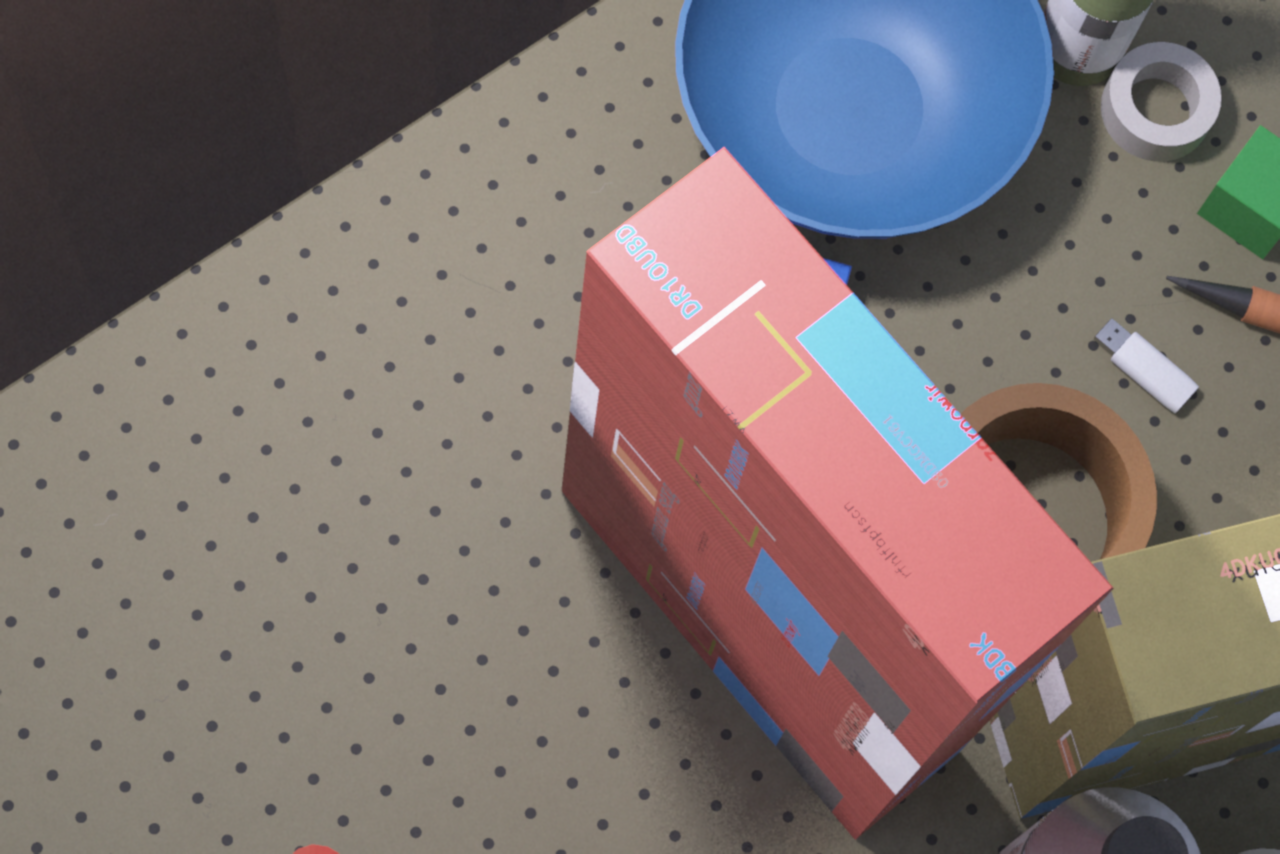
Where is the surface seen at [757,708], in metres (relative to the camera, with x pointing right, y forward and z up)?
(0.050, 1.175, -0.119)

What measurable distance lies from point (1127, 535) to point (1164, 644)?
0.20 metres

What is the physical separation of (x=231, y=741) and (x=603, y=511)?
0.19 metres

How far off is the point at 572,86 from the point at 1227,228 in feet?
1.01

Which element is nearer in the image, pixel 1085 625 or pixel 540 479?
pixel 1085 625

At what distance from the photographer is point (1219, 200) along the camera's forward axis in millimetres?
1252

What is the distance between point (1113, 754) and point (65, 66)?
2.202 feet

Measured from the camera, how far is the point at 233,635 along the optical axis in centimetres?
119.5

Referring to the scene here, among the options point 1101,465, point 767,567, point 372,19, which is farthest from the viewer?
point 372,19

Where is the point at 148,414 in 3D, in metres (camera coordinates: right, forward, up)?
(-0.217, 1.222, 0.006)

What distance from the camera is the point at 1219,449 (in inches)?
48.99

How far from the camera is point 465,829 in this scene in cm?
117.7

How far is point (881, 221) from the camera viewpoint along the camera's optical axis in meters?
1.24

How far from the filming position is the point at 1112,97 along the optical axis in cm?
127.0

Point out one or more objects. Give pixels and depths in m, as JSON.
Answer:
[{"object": "bowl", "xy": [868, 103], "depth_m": 1.279}]

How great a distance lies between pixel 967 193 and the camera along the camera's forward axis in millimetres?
1237

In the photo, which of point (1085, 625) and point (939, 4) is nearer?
point (1085, 625)

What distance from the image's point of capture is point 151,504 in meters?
1.21
